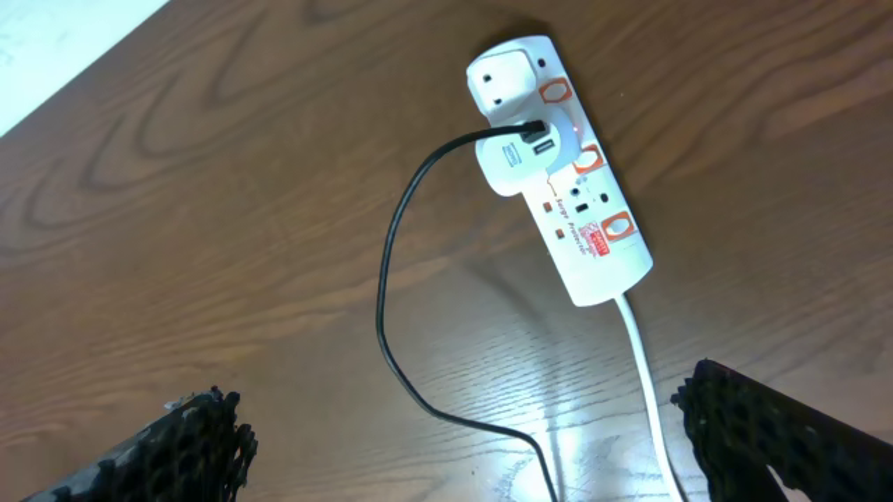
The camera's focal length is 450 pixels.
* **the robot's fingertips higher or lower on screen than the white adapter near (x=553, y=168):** lower
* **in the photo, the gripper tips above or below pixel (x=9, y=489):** above
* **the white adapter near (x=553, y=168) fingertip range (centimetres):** 24.3
